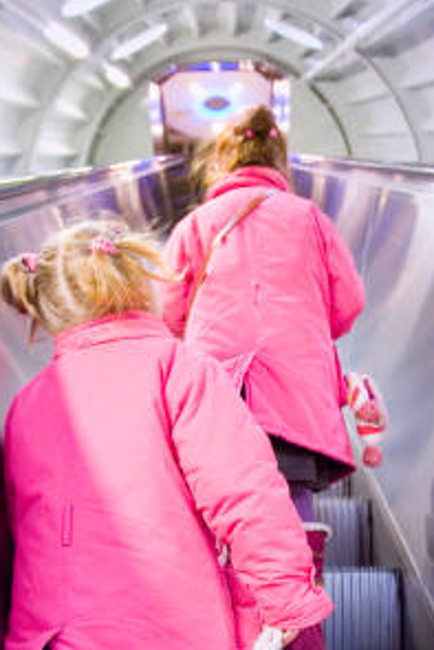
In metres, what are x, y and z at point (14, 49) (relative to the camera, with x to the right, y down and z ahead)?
(-2.18, -2.91, 9.78)

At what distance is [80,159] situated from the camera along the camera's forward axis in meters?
16.6

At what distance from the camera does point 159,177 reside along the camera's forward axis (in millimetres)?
9479

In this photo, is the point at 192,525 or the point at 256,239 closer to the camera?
the point at 192,525

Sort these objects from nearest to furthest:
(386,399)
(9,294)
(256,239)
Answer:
(9,294)
(256,239)
(386,399)

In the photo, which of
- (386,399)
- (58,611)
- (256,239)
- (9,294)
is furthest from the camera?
(386,399)

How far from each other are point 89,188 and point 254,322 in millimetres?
2525

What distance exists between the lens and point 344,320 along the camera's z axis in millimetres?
2757

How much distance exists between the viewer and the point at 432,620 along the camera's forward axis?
2.20 meters

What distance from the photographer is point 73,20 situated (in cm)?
1122

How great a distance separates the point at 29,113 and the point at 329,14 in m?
4.04

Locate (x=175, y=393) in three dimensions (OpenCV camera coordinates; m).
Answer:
(-0.08, 0.13, 1.69)

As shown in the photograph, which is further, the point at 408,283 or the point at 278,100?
the point at 278,100

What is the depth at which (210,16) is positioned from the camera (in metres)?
14.9

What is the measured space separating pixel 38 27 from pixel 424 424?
21.6ft

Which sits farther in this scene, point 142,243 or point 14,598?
point 142,243

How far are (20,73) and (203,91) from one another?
578 cm

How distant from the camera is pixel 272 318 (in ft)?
8.23

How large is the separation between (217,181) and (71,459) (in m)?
1.52

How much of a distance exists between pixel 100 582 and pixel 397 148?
13.5 metres

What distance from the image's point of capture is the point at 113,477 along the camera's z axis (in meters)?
1.60

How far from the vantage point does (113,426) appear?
165 centimetres

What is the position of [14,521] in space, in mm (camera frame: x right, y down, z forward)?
(-401, 388, 1705)
